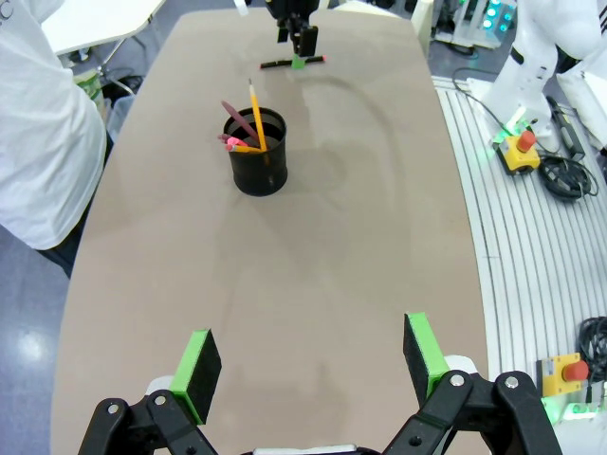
farther object (the yellow-orange pencil @ x=257, y=114 | the red button @ x=521, y=153): The red button.
the spot at x=33, y=295 distance to camera: 133.4 centimeters.
the red button @ x=521, y=153 / the yellow-orange pencil @ x=257, y=114 distance: 60.5 centimeters.
depth to the spot at x=327, y=188: 51.0 centimeters.
camera-to-spot at x=247, y=372 distance: 39.4 centimeters.
depth reading for the spot at x=452, y=383: 9.0 centimeters.
